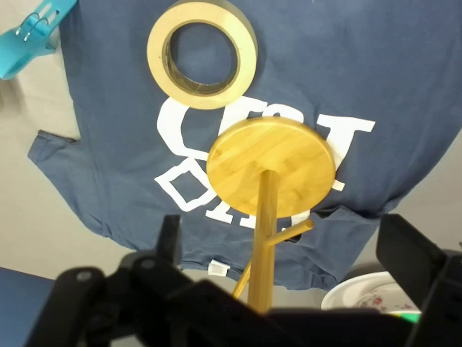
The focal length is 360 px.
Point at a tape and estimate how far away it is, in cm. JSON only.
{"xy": [203, 96], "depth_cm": 40.5}
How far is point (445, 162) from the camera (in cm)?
42.3
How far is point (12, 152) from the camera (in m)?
0.55
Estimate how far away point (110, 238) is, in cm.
64.5
